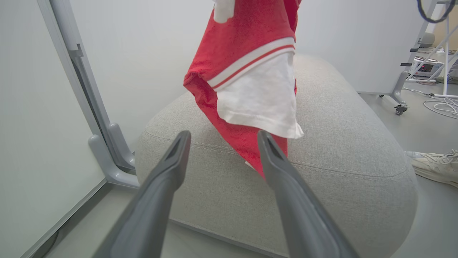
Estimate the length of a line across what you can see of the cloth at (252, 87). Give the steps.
Real size ≈ 13.2 cm
Opposite edges: (188, 89), (294, 87)
Apparent size = √((294 - 188)² + (89 - 87)²) = 106 px
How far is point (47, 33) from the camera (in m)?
0.39
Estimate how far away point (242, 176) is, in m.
0.30
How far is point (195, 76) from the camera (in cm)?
22.0
